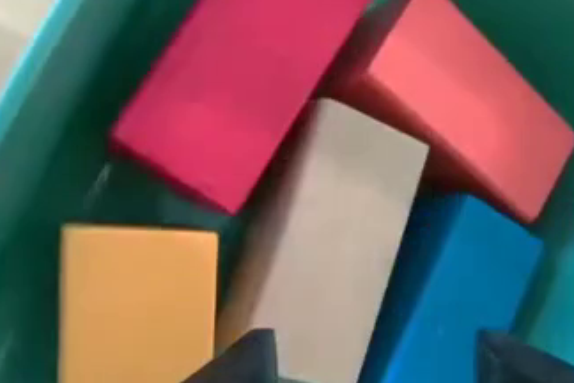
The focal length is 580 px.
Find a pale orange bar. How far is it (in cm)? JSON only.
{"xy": [137, 272], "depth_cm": 10.8}
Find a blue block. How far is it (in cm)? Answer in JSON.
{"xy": [468, 250], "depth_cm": 14.6}
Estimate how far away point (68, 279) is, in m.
0.10
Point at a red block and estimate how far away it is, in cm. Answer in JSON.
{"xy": [208, 116], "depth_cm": 11.5}
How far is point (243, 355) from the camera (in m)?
0.09
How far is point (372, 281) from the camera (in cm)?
13.4
